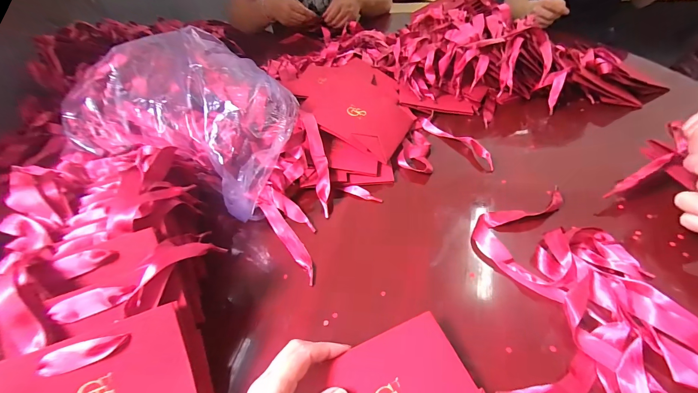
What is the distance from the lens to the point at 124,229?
309 millimetres

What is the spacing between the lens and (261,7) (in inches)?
35.26

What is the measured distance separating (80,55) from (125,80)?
0.343m

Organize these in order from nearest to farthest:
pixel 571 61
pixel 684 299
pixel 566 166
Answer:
pixel 684 299 → pixel 566 166 → pixel 571 61

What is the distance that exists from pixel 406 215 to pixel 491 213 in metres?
0.108

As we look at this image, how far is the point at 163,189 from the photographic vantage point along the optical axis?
0.356m

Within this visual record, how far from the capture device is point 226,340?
35.9 cm

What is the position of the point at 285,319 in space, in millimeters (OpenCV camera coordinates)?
(-67, 130, 334)

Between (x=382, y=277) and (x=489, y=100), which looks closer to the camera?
(x=382, y=277)

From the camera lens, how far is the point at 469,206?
0.430 meters

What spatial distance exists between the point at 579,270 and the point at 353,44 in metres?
0.653

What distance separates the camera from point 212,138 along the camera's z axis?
36.5cm

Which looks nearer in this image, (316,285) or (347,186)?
(316,285)

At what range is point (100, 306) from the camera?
0.273 metres

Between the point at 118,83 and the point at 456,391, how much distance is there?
1.822 feet

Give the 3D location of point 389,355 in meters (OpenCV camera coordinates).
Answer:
(0.036, 0.141, 0.280)

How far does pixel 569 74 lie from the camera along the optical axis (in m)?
0.570

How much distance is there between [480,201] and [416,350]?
236 mm

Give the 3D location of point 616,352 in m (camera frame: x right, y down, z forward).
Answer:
(0.241, 0.140, 0.285)

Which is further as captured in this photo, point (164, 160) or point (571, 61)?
point (571, 61)

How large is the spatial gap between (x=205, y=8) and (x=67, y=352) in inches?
45.44

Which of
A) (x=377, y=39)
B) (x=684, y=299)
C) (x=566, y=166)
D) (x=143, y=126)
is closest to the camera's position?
(x=684, y=299)

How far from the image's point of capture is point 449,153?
0.537 metres
